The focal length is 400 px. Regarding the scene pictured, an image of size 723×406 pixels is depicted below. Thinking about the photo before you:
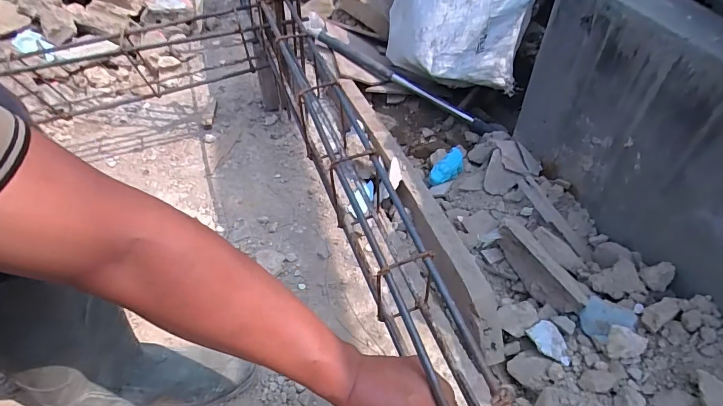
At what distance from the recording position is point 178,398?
0.567 meters

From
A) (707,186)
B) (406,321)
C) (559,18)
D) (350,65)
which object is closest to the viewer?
(406,321)

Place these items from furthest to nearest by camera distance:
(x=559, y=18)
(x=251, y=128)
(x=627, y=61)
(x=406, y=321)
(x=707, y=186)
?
(x=251, y=128), (x=559, y=18), (x=627, y=61), (x=707, y=186), (x=406, y=321)

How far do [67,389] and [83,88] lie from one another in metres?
0.935

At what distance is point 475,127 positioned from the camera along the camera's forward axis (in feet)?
3.973

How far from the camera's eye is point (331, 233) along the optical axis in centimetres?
86.0

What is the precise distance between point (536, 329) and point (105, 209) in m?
0.702

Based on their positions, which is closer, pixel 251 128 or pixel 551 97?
pixel 551 97

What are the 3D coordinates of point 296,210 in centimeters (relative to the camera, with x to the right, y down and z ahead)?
(-14.8, 1.7, 90.4)

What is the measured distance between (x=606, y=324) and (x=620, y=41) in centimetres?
50.5

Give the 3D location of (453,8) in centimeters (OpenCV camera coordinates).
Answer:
(26.6, -56.4, 115.3)

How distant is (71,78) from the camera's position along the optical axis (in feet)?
3.575

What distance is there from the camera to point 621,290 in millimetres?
706

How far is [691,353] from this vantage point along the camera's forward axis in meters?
0.613

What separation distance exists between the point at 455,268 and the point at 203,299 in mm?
531

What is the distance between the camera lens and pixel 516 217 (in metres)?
0.892

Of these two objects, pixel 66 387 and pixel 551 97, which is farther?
pixel 551 97

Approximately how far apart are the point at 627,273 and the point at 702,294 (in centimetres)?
10.9

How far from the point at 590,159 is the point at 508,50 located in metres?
0.425

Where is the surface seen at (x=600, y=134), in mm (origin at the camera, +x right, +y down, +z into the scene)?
(482, -137, 791)

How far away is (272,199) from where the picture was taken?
92.2cm

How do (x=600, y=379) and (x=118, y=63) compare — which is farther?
(x=118, y=63)

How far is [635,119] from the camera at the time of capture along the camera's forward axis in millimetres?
711
